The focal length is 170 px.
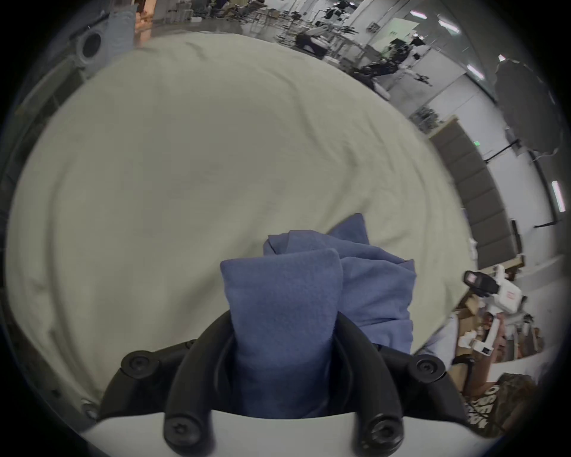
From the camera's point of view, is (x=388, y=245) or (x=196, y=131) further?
(x=388, y=245)

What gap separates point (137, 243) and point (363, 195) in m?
0.296

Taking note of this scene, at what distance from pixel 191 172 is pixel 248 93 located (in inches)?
7.88

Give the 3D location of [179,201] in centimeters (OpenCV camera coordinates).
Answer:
(-10.3, -2.7, 14.2)

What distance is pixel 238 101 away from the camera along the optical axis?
0.713 feet

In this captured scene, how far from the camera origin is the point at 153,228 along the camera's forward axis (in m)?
0.125

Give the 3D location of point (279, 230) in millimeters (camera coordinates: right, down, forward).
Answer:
(-6, 1, 172)

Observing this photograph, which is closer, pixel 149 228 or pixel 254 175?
pixel 149 228

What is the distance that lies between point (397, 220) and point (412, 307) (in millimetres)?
162

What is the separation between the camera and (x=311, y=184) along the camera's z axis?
210 millimetres

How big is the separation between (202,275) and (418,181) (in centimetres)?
58.6

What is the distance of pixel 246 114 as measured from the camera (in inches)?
8.35

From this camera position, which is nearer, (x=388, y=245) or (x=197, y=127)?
(x=197, y=127)

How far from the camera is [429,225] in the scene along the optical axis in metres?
0.338

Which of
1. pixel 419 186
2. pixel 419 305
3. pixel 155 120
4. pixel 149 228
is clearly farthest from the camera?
pixel 419 186

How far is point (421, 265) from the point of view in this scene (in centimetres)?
26.4

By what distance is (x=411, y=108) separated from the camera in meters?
1.837

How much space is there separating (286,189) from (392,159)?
1.132 ft

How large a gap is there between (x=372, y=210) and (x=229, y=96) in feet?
0.985

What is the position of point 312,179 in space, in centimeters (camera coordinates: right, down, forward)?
(3.5, -6.5, 21.3)

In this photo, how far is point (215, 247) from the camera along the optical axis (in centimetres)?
14.3

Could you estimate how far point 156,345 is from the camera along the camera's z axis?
95mm

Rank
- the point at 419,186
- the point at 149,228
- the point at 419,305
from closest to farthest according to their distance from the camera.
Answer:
the point at 149,228 → the point at 419,305 → the point at 419,186
